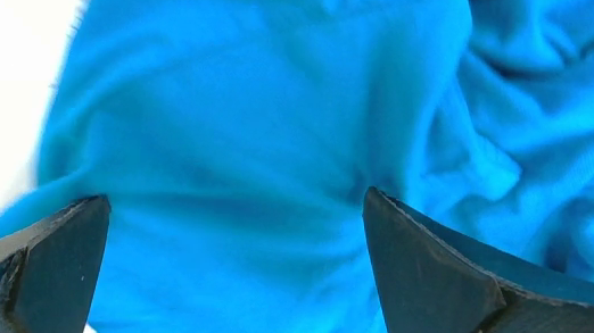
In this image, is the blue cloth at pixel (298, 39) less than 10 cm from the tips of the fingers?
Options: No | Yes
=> Yes
